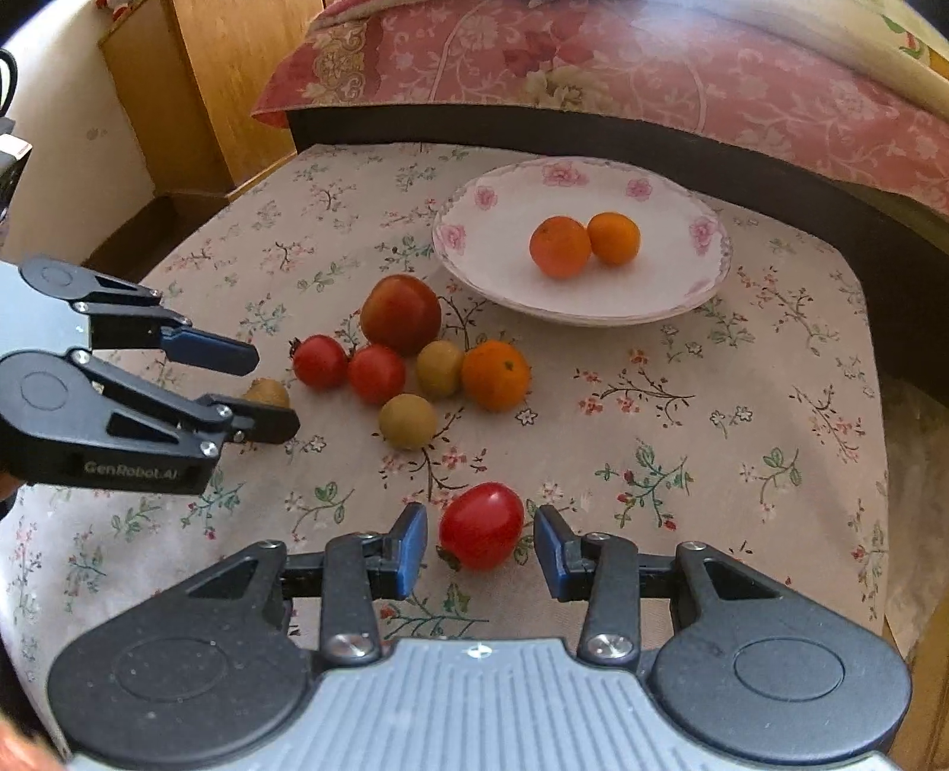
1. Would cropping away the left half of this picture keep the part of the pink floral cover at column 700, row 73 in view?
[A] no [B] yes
[B] yes
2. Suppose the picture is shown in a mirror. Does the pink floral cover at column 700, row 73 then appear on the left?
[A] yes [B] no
[A] yes
